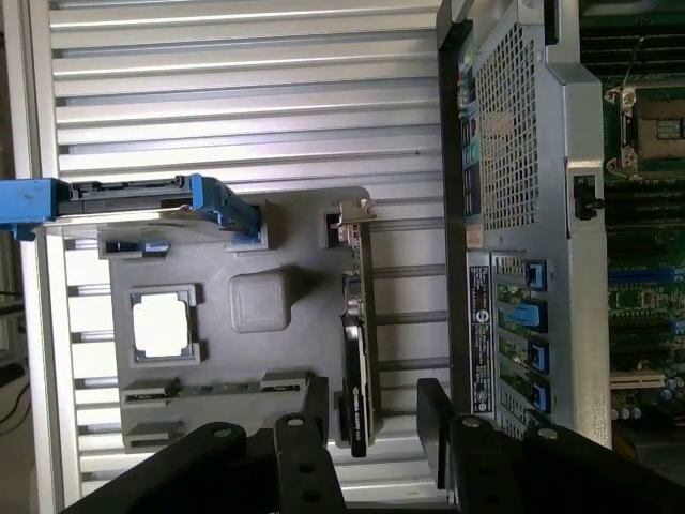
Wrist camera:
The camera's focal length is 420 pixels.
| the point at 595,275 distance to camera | 18.2 cm |
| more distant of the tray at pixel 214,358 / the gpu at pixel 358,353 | The tray |
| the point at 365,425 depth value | 28.1 cm |
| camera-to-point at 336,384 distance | 35.1 cm |
